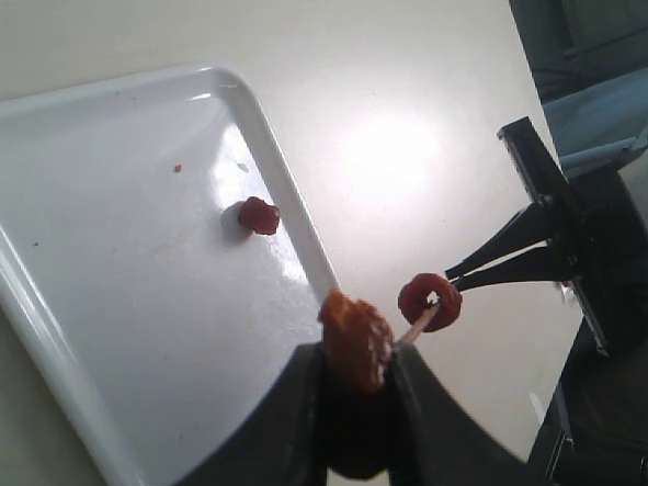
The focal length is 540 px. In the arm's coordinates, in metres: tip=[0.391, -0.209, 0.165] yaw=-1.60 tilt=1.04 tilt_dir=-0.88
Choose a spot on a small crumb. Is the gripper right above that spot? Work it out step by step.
Small crumb: pixel (177, 167)
Going straight down, the gripper lands at: (9, 379)
Error right in the picture ≈ 0.071 m
Error up in the picture ≈ 0.117 m
Picture right, in the arm's axes = (cos(yaw), sin(yaw)) = (cos(-1.60), sin(-1.60)) = (-0.029, -1.000)
Picture up, in the arm's axes = (-sin(yaw), cos(yaw)) = (1.000, -0.029)
Move = error right × picture right + error up × picture up = 0.071 × (-0.029, -1.000) + 0.117 × (1.000, -0.029) = (0.115, -0.074) m
Target = tip + move = (0.391, -0.209) + (0.115, -0.074) = (0.506, -0.283) m
Length of the move = √(0.115² + (-0.074)²) = 0.137 m
Lined up (within 0.02 m)? 0.137 ≥ 0.02, so no
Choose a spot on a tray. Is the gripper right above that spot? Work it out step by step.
Tray: pixel (66, 361)
Going straight down, the gripper lands at: (9, 379)
Error right in the picture ≈ 0.021 m
Error up in the picture ≈ 0.008 m
Picture right, in the arm's axes = (cos(yaw), sin(yaw)) = (cos(-1.60), sin(-1.60)) = (-0.029, -1.000)
Picture up, in the arm's axes = (-sin(yaw), cos(yaw)) = (1.000, -0.029)
Move = error right × picture right + error up × picture up = 0.021 × (-0.029, -1.000) + 0.008 × (1.000, -0.029) = (0.007, -0.021) m
Target = tip + move = (0.391, -0.209) + (0.007, -0.021) = (0.398, -0.230) m
Length of the move = √(0.007² + (-0.021)²) = 0.022 m
Lined up (within 0.02 m)? 0.022 ≥ 0.02, so no
